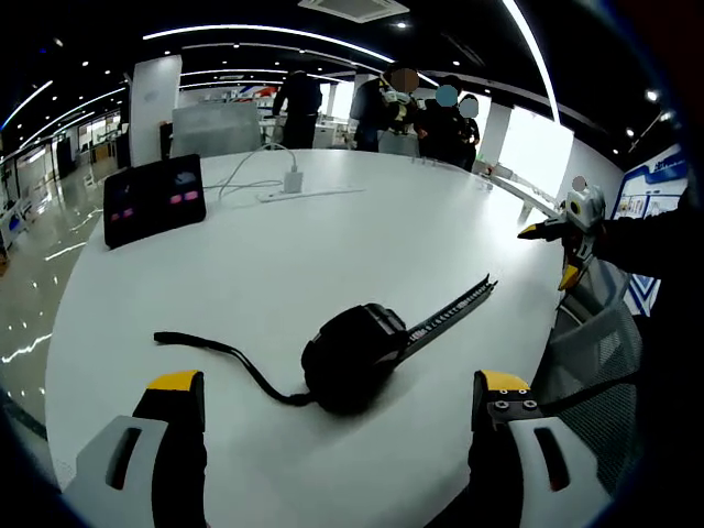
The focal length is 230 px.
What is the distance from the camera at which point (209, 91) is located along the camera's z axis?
12.318 ft

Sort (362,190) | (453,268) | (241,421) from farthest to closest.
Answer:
(362,190) → (453,268) → (241,421)

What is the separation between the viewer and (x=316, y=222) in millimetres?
441

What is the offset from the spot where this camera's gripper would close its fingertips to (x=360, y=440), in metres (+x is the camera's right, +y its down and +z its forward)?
(0.007, 0.086, 0.040)

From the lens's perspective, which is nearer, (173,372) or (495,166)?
(173,372)

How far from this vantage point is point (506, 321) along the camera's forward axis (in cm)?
30.1

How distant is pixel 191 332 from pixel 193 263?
5.08 inches

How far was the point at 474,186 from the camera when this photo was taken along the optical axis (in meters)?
1.161

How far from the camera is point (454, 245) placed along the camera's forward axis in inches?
18.49

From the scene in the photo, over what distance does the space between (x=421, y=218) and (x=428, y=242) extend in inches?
4.79

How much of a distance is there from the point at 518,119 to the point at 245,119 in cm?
569.4

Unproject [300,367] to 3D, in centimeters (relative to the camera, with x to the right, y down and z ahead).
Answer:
(-4.5, 9.5, 20.6)

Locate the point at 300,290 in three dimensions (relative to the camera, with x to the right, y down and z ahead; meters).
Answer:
(-0.059, 0.029, 0.290)

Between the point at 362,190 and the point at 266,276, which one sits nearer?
the point at 266,276

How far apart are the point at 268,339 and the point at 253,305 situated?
2.10 inches

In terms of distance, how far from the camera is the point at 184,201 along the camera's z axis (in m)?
0.359

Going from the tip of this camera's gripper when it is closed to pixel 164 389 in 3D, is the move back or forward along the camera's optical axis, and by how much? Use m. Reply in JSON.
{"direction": "back", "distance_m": 0.050}

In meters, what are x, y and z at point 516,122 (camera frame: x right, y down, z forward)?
(3.847, -3.316, 3.462)

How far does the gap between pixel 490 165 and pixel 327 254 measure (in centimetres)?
543.4

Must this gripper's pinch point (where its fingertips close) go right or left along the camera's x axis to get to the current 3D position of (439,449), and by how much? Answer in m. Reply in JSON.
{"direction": "right", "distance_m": 0.081}

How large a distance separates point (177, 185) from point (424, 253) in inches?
19.71

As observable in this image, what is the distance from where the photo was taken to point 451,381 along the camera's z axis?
0.216 metres

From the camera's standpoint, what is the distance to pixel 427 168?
1.222 meters

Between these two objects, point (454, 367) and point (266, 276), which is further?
point (266, 276)

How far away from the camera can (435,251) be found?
431 millimetres

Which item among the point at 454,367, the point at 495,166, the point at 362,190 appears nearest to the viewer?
the point at 454,367

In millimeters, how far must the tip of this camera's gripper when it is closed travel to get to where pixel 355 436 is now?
94
